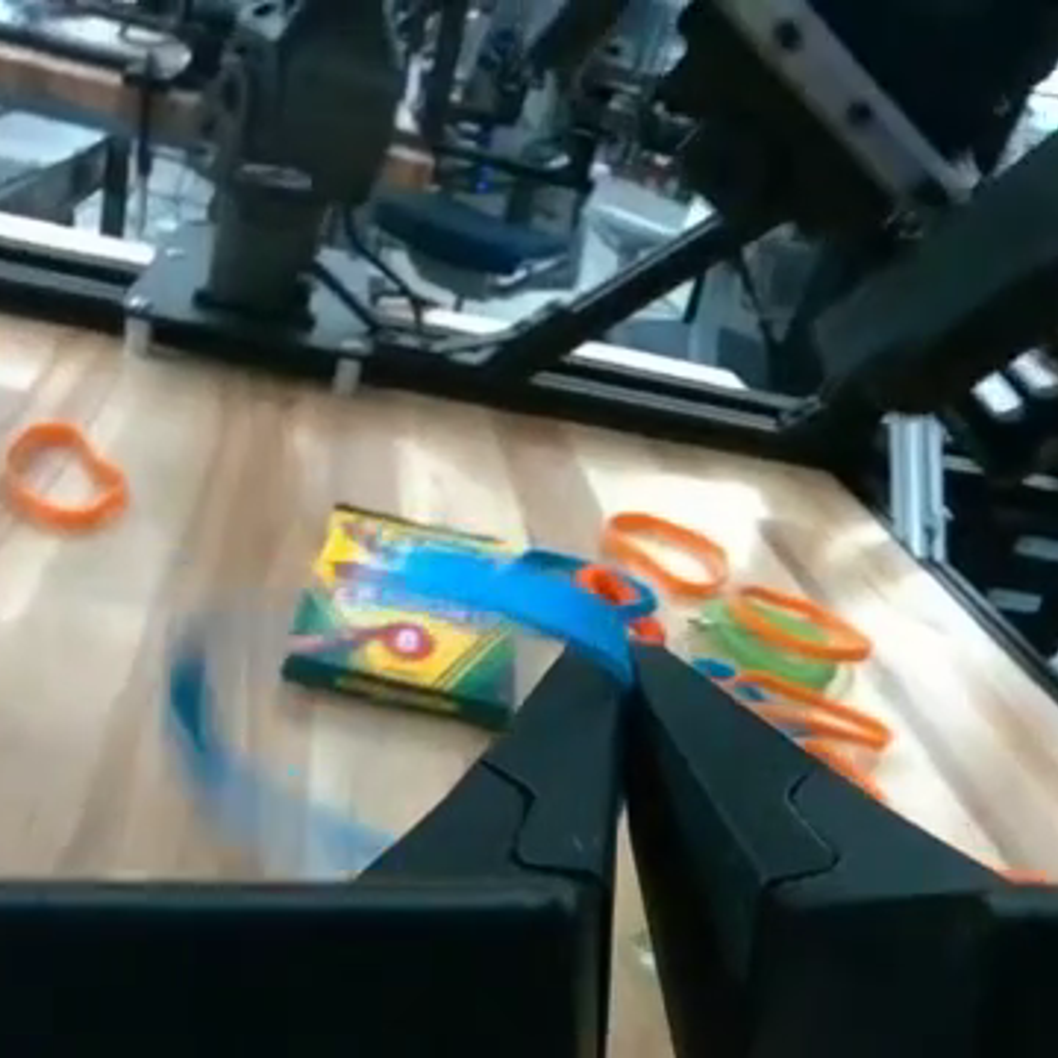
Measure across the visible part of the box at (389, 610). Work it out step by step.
Real span ≈ 7.2 cm
Edges: (306, 592), (512, 638)
Span in the image = sqrt((512 - 306)^2 + (638 - 592)^2) = 211 px
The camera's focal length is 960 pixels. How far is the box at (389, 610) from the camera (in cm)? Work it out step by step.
Depth = focal length * real span / span in the image = 960 * 7.2 / 211 = 32.8 cm
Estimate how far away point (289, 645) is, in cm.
29.7
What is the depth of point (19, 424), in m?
0.401
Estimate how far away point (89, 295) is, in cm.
51.5
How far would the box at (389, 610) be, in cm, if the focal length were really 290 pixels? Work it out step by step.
Depth = focal length * real span / span in the image = 290 * 7.2 / 211 = 9.9 cm
